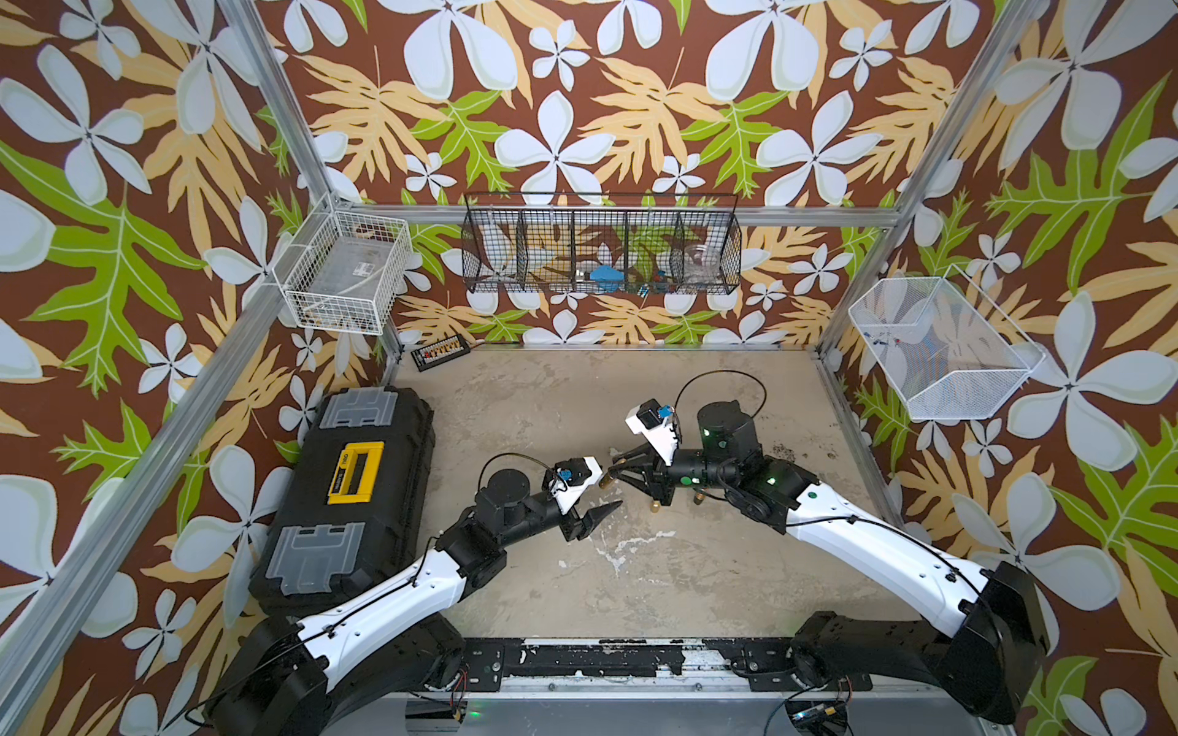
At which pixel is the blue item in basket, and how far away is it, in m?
(611, 278), 0.954 m
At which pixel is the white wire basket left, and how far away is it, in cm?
(345, 273), 87.0 cm
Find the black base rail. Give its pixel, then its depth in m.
(768, 664), 0.758 m
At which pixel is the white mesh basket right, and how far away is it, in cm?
(950, 353), 83.0 cm
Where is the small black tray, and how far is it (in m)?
(450, 349), 1.207 m
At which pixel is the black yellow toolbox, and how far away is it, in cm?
(347, 517), 74.0 cm
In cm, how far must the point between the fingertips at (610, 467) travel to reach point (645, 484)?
6.9
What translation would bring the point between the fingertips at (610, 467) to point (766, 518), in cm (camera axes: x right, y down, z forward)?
18.7, 3.8, -15.6
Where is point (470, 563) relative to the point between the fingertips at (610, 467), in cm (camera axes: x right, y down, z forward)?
-18.8, 10.3, -13.4
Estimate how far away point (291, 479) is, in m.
0.790
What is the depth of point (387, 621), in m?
0.483
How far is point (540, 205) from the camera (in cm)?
93.0
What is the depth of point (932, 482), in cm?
87.3
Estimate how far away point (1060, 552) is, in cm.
63.0
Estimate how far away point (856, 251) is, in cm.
103.8
